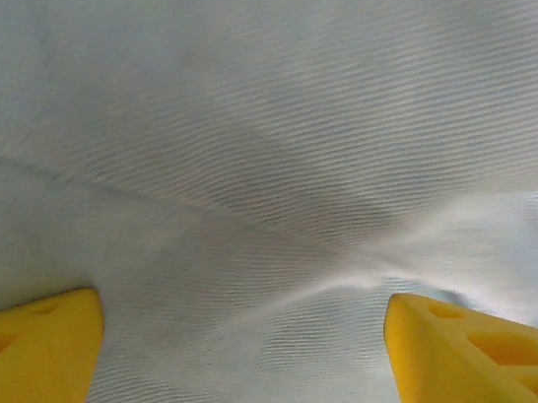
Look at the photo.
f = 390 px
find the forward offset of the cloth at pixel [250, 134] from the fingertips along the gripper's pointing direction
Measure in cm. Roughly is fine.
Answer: approximately 2 cm
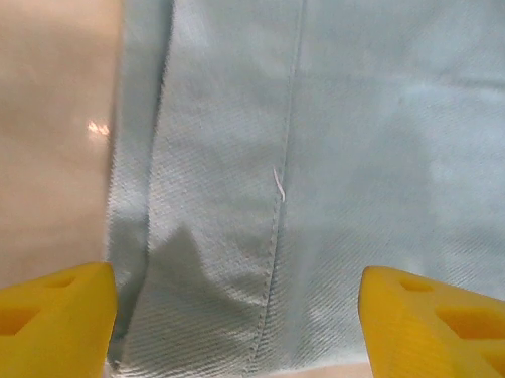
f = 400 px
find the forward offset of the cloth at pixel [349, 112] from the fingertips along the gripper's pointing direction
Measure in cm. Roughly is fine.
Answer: approximately 6 cm
